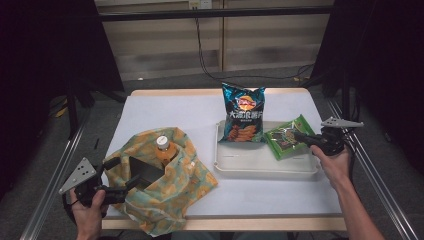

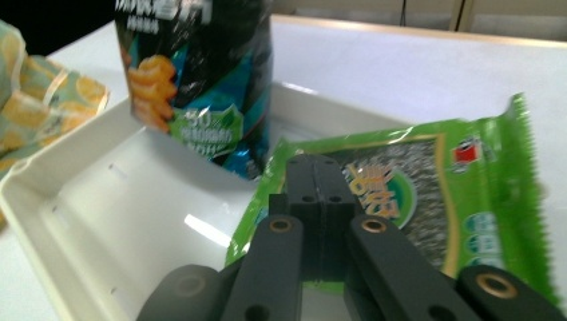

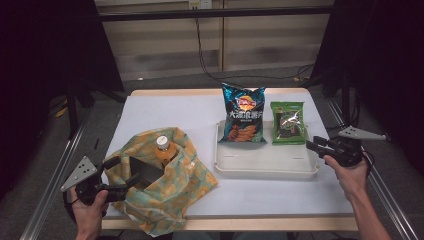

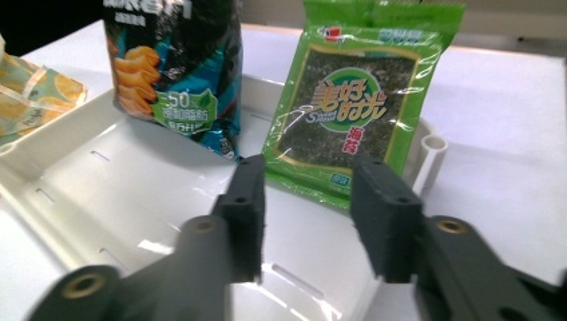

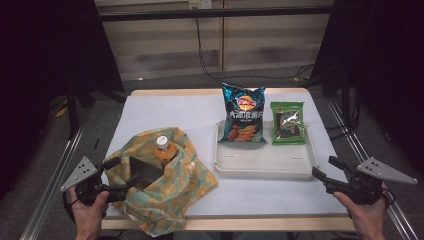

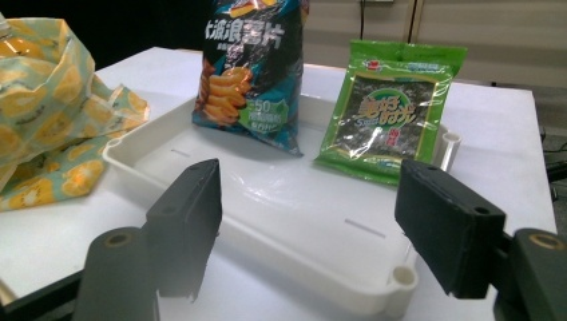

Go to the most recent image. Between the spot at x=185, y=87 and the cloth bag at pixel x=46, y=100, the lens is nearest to the cloth bag at pixel x=46, y=100.
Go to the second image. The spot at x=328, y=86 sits 30.1 centimetres from the camera.
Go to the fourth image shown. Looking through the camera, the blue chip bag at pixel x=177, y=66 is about 21.6 centimetres away.
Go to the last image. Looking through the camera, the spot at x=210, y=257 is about 23.5 centimetres away.
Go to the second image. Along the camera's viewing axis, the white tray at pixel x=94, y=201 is 24.4 centimetres out.
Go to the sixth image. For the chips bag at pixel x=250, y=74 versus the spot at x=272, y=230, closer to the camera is the spot at x=272, y=230.
